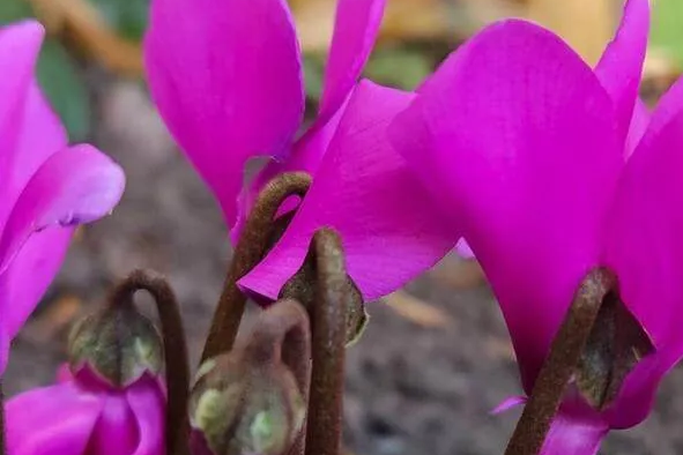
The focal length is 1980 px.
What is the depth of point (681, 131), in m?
0.138
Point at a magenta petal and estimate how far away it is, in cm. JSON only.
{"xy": [521, 169], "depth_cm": 14.2}
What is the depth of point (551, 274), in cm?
14.8
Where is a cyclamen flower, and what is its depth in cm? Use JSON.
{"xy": [624, 202], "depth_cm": 14.3}
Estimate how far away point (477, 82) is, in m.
0.138
